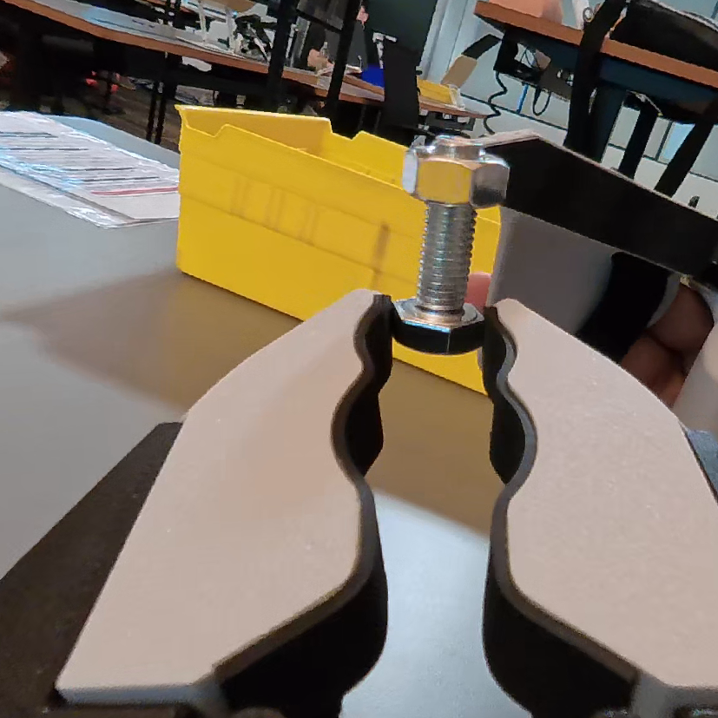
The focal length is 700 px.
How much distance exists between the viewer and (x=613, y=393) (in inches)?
3.80

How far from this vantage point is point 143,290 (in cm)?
43.6

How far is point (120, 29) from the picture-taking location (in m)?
2.203

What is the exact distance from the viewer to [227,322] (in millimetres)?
426

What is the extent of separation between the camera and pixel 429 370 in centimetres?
42.9

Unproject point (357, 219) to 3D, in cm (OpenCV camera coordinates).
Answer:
(0.2, -8.1, 40.8)

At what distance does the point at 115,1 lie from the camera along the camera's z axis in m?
3.749

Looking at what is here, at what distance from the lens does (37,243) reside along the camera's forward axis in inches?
18.26

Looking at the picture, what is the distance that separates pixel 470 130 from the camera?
470.3cm

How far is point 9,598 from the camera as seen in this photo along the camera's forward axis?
0.253 ft

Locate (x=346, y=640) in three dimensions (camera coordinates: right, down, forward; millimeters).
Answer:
(-1, 29, 72)
